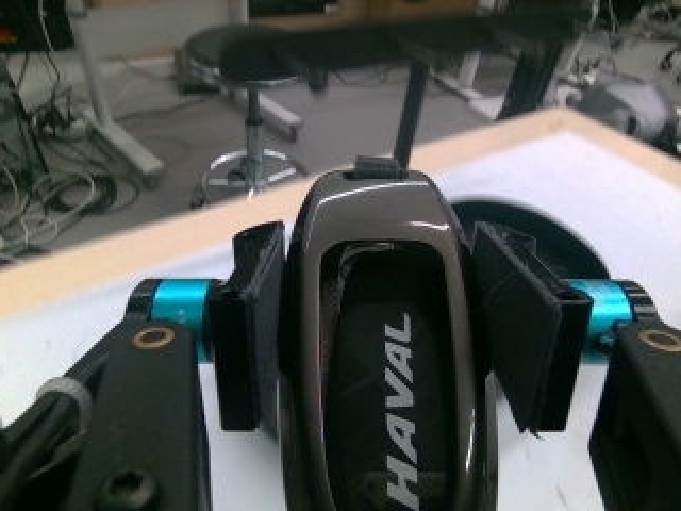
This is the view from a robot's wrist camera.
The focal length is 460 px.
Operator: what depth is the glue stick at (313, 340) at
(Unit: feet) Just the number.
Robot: no glue stick in this image
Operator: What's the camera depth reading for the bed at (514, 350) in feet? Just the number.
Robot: no bed in this image
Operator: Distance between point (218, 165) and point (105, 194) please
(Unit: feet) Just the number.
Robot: 1.2
